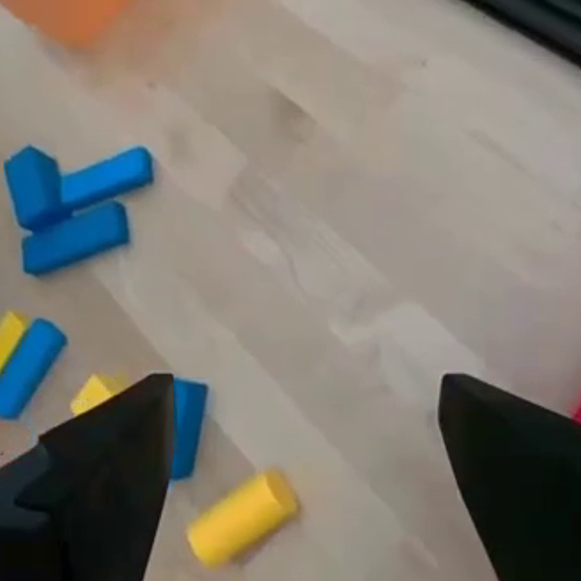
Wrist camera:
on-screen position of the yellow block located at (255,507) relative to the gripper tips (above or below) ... below
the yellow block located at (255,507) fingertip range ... 9.2 in
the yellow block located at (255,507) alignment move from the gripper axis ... left: 0.5 in; down: 6.6 in
